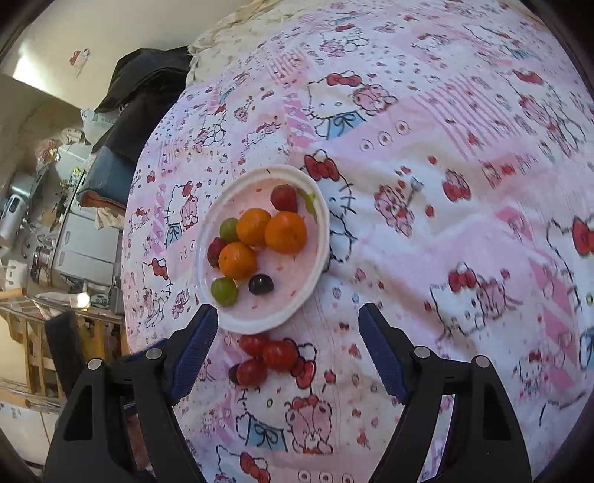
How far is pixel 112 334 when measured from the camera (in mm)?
1333

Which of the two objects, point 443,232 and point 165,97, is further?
point 165,97

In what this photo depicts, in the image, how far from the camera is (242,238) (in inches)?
9.95

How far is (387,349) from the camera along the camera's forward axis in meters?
0.076

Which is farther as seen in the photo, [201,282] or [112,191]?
[112,191]

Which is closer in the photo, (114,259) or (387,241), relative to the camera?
(387,241)

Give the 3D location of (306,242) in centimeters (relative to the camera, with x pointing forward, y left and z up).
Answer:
(23.9, -1.9, 0.5)

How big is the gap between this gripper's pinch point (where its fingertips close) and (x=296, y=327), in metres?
0.096

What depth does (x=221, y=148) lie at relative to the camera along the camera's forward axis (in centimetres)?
37.3

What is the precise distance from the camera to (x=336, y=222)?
0.225 m

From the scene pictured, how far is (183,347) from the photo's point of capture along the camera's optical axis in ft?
0.245

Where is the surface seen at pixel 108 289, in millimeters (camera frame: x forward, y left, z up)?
(1895, 1952, -458)

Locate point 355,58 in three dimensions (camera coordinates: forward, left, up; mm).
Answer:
(251, -103, 288)

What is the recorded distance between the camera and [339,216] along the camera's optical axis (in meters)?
0.223

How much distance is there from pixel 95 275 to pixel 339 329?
269.2 centimetres

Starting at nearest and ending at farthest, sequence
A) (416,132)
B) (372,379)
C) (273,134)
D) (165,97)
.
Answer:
(372,379) < (416,132) < (273,134) < (165,97)

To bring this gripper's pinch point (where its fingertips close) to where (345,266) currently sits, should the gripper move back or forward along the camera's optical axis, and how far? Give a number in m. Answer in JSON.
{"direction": "forward", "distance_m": 0.068}

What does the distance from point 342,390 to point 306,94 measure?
372 millimetres

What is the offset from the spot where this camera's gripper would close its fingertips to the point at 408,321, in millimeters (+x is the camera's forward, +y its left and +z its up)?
(25, -93, -22)

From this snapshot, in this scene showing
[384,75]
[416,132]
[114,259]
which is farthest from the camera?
[114,259]

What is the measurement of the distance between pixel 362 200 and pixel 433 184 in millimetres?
71

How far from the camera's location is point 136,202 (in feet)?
1.458

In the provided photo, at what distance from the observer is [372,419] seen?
0.136 m

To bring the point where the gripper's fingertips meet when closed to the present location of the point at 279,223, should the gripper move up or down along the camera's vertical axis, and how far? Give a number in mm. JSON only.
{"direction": "up", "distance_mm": 59}

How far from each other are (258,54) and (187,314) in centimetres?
65.7

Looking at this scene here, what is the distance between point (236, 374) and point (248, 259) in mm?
132

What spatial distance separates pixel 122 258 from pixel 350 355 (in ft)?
1.654
